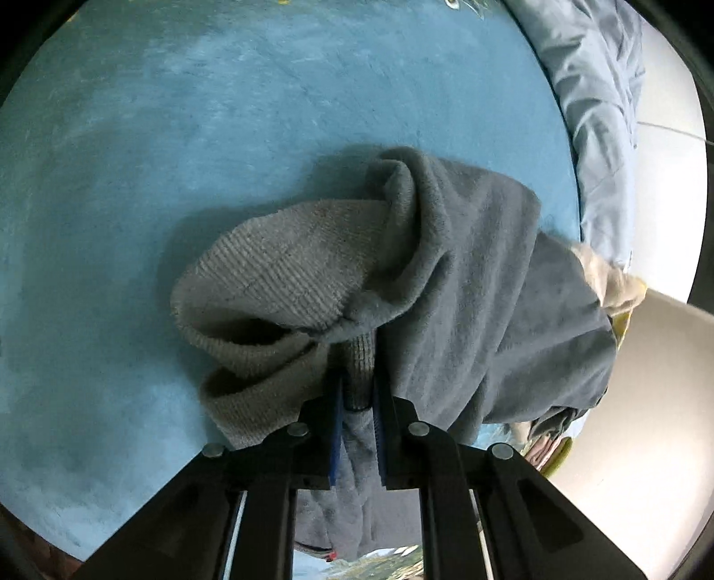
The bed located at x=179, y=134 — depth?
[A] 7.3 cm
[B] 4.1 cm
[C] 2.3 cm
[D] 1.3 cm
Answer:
[A] 7.3 cm
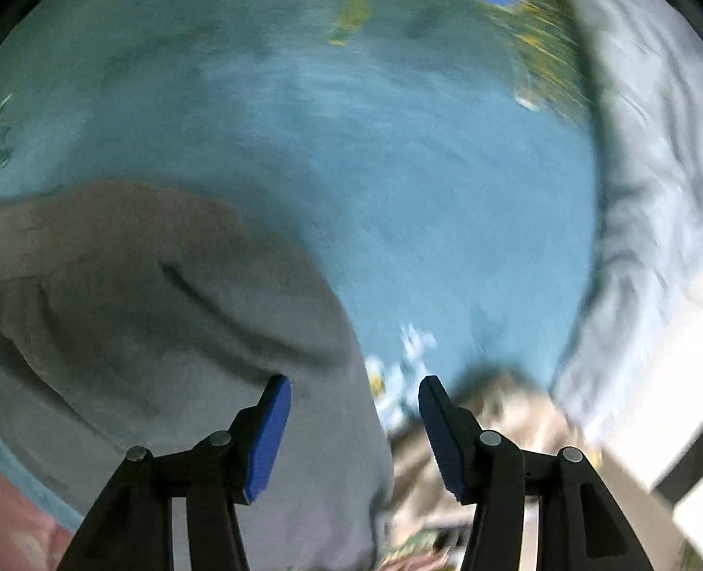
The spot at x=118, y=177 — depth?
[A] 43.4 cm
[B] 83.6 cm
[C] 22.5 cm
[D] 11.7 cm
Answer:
[D] 11.7 cm
